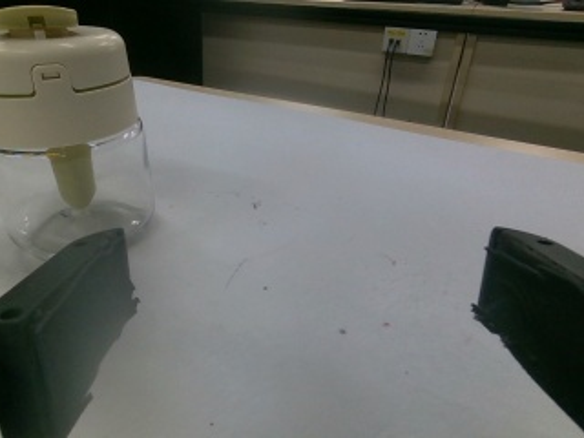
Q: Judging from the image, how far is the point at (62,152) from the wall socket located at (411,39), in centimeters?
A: 144 centimeters
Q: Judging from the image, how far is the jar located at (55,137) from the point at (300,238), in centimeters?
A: 15 centimeters
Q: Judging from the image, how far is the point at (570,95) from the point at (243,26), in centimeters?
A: 117 centimeters
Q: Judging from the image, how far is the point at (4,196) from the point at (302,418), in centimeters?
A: 18 centimeters
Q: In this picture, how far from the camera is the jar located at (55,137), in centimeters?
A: 18 centimeters
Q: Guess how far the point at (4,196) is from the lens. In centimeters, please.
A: 20 centimeters
